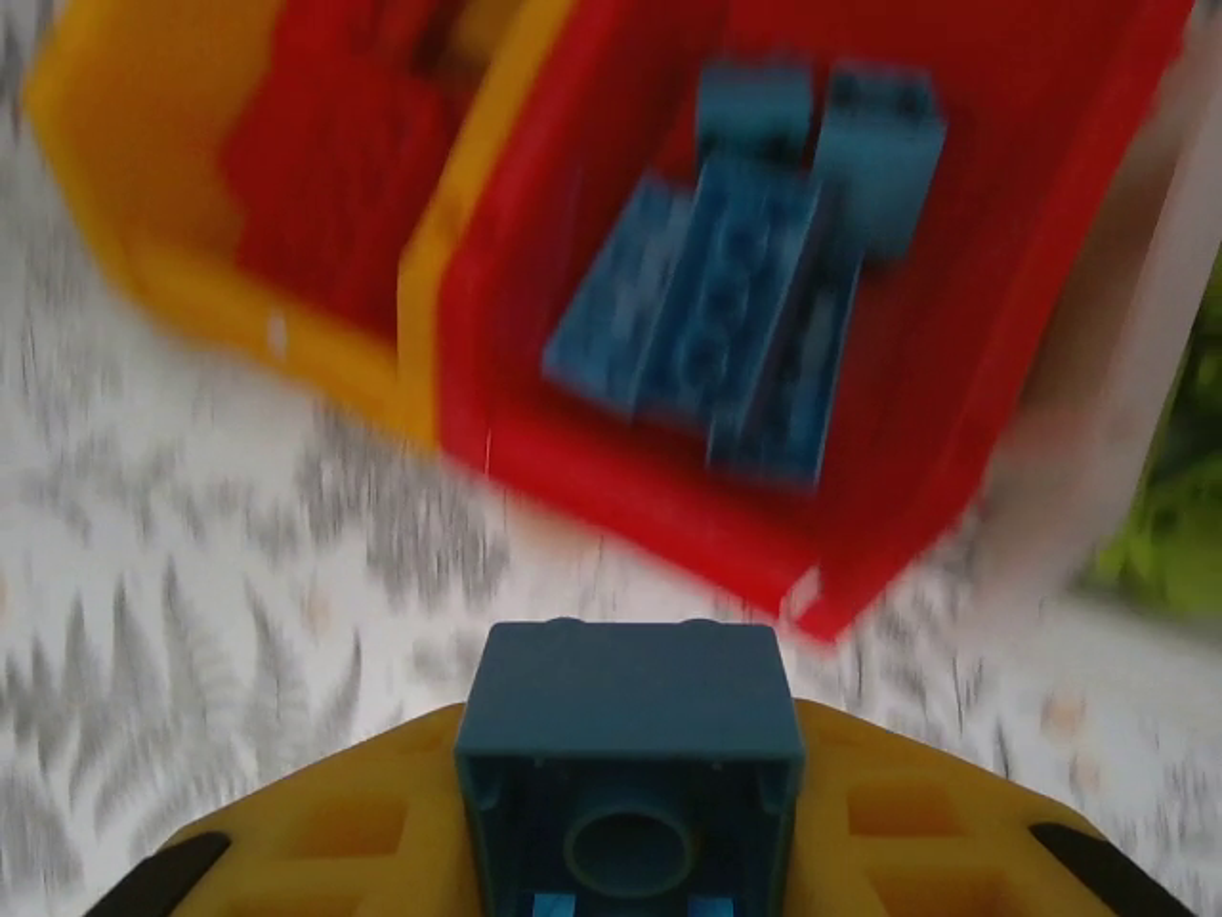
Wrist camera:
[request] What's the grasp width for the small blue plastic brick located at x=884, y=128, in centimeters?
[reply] 3.2 centimeters.
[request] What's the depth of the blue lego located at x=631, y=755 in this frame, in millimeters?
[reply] 62 millimeters.
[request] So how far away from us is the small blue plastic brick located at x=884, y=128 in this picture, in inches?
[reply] 7.5 inches.
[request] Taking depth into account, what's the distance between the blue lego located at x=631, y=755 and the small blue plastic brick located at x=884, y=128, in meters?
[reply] 0.181 meters.
